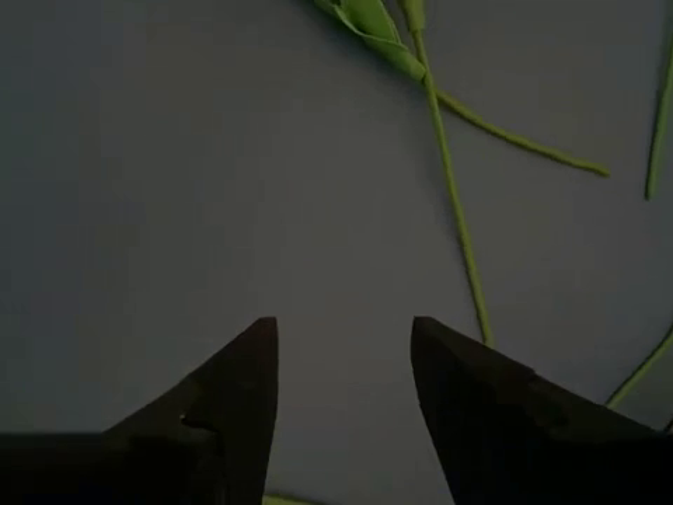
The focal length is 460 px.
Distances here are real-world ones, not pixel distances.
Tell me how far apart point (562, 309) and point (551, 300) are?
0.01 m

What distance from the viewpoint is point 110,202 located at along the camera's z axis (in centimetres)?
17.6

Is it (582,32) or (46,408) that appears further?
(582,32)

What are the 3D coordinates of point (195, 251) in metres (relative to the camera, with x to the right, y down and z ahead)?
(-0.062, 0.000, 0.195)

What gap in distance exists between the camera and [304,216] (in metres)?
0.22

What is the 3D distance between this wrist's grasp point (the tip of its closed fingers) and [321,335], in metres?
0.12

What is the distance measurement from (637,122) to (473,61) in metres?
0.17

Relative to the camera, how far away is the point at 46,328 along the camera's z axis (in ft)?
0.55

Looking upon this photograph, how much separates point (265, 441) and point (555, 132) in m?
0.29

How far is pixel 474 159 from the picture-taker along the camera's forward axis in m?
0.27

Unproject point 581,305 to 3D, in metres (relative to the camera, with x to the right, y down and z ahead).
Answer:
(0.175, 0.038, 0.336)

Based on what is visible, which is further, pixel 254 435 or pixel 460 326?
pixel 460 326

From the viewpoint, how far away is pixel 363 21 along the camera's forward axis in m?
0.21

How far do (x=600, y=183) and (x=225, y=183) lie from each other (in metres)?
0.28

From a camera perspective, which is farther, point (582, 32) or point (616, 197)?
point (616, 197)

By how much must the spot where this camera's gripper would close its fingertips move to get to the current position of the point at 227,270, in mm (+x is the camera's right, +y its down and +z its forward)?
(-52, -12, 93)

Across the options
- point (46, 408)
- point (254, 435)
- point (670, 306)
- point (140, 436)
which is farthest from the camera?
point (670, 306)

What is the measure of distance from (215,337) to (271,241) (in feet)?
0.17

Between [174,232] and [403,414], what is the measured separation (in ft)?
0.54

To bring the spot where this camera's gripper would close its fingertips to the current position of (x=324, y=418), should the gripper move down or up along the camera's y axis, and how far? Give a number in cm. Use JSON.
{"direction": "down", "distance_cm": 6.6}

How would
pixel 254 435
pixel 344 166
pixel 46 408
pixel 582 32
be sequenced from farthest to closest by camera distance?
1. pixel 582 32
2. pixel 344 166
3. pixel 46 408
4. pixel 254 435

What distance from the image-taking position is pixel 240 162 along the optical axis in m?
0.20

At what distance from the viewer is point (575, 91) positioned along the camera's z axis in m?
0.31

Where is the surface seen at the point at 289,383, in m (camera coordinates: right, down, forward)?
(-0.023, 0.065, 0.223)

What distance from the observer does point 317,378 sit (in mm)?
231

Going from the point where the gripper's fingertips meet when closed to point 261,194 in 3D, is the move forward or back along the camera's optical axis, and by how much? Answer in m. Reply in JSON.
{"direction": "forward", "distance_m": 0.098}

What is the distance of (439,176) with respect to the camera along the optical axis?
0.26m
